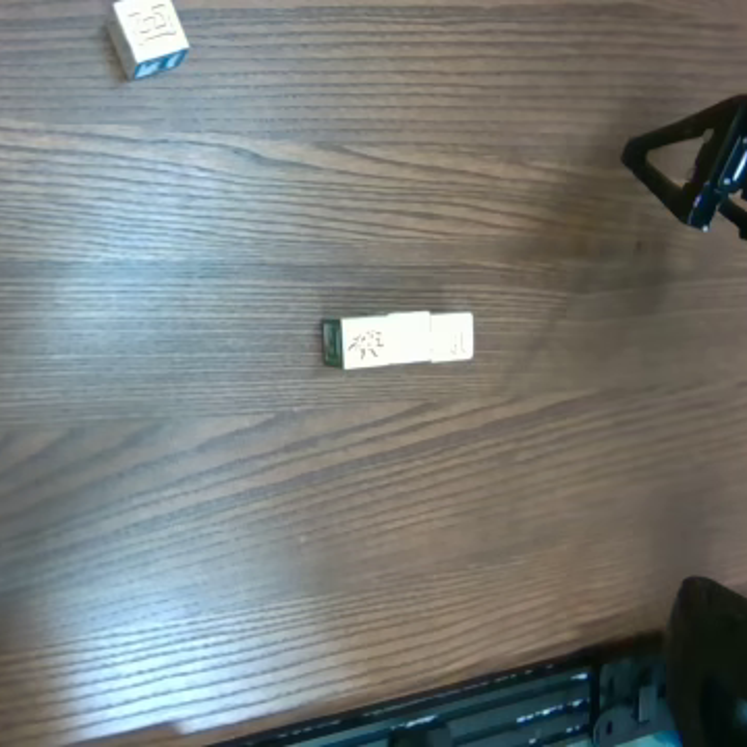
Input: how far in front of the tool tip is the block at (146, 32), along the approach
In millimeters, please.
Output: 306 mm
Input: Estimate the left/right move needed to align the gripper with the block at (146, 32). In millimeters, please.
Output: 79 mm to the left
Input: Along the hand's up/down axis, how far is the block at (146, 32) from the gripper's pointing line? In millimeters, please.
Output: 79 mm up
